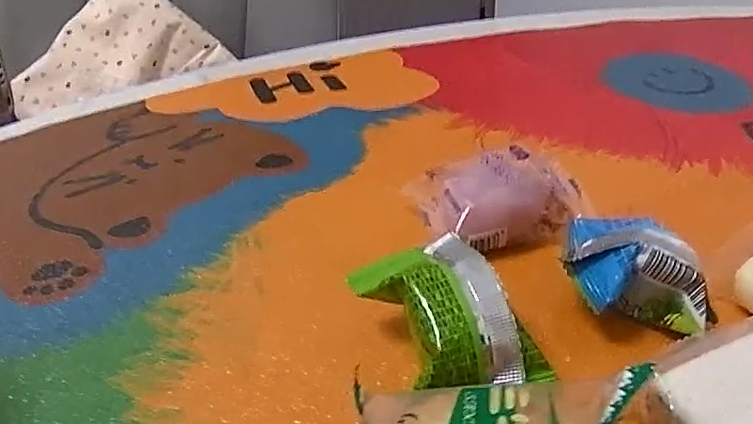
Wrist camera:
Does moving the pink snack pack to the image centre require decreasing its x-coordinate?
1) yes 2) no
1
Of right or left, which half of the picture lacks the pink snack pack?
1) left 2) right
1
